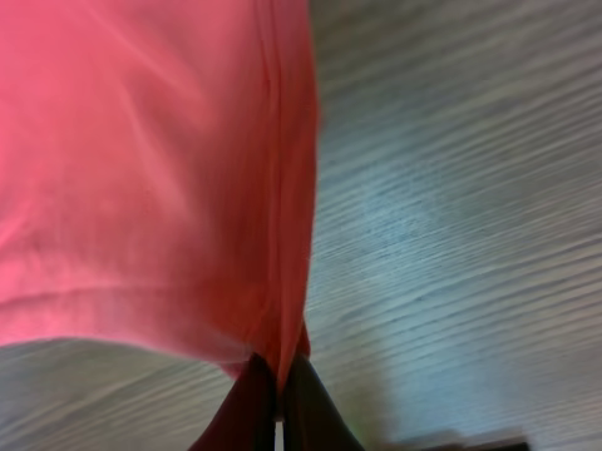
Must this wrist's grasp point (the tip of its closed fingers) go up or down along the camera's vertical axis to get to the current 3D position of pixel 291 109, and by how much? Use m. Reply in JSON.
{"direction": "up", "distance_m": 0.087}

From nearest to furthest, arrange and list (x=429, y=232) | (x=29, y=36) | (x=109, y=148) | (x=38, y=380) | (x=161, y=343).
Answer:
1. (x=29, y=36)
2. (x=109, y=148)
3. (x=429, y=232)
4. (x=161, y=343)
5. (x=38, y=380)

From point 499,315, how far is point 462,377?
64 millimetres

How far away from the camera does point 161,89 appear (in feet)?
0.59

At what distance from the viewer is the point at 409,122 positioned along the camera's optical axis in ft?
0.62

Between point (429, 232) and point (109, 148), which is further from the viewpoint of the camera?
point (429, 232)

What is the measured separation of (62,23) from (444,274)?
9.07 inches

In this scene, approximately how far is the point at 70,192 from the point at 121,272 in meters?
0.06

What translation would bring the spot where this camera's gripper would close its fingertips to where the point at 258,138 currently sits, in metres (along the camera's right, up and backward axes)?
(-0.014, 0.076, -0.098)

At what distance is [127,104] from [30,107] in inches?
1.90

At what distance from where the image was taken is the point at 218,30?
166 millimetres

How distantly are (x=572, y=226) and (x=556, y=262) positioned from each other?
2.5cm

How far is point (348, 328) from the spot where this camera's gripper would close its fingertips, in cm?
18.0

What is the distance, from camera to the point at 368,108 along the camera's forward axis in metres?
0.19

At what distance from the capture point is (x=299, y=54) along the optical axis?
0.566 feet

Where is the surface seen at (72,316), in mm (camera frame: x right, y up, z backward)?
(-150, -59, -256)

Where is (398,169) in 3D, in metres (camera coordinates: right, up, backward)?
(0.048, 0.028, -0.204)

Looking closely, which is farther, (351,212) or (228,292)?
(228,292)

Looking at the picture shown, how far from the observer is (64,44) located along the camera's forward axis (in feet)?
0.55

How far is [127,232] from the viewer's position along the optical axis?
0.734 feet

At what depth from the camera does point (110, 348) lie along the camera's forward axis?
0.920ft

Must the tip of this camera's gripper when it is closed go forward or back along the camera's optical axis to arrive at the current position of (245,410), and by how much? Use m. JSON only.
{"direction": "back", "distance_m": 0.031}

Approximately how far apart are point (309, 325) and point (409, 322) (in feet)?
0.21

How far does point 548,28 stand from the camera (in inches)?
6.64

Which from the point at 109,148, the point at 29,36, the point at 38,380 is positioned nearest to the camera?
the point at 29,36

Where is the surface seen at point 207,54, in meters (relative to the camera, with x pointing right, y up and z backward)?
(-0.040, 0.074, -0.172)

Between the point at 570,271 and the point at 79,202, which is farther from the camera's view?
the point at 570,271
